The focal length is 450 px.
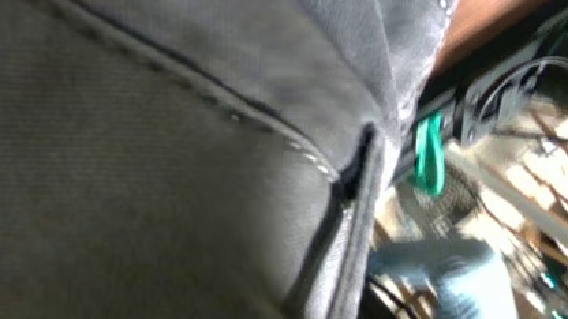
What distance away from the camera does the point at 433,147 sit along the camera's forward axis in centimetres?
33.6

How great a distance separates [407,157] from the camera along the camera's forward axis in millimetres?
344

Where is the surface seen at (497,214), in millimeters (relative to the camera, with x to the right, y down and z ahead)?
(788, 204, 1615)

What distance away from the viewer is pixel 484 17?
0.333 meters

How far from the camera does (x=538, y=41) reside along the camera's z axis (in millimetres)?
339

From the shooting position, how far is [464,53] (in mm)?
342

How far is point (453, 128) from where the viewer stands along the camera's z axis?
0.354 metres

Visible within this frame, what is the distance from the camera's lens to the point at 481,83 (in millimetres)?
330

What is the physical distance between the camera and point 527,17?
35.7 cm

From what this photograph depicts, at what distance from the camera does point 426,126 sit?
327 millimetres

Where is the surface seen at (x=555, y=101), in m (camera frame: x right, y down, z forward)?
(0.217, -0.046, 0.356)
